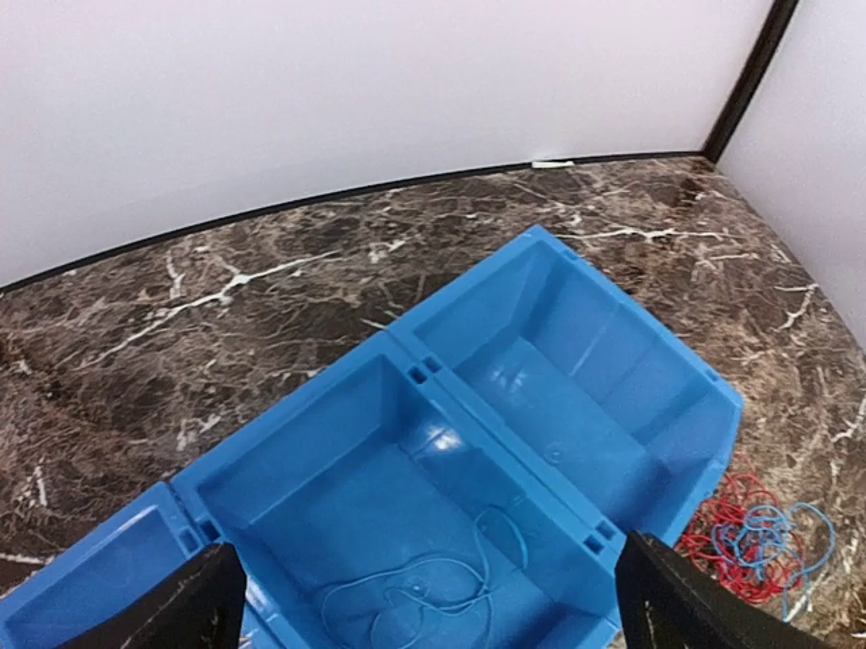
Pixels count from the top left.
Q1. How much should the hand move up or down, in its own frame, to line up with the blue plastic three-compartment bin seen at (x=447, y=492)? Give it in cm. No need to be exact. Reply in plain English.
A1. In the gripper frame, the vertical correction needed to align with the blue plastic three-compartment bin seen at (x=447, y=492) is 15 cm down.

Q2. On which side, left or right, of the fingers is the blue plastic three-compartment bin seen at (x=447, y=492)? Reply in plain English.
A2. With the gripper as reference, the blue plastic three-compartment bin seen at (x=447, y=492) sits to the right.

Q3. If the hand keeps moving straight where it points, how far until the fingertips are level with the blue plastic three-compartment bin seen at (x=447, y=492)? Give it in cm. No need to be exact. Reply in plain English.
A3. Only counting the approach direction, the blue plastic three-compartment bin seen at (x=447, y=492) is forward of the fingertip plane by 18 cm.

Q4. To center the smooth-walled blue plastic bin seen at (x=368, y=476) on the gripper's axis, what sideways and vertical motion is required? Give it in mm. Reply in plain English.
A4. The alignment correction needed for the smooth-walled blue plastic bin seen at (x=368, y=476) in the gripper's own frame is 43 mm to the left and 150 mm down.

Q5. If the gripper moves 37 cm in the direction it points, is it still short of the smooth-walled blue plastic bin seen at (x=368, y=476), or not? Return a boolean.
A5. false

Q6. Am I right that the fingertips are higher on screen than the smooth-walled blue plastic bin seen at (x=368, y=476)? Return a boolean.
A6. False.

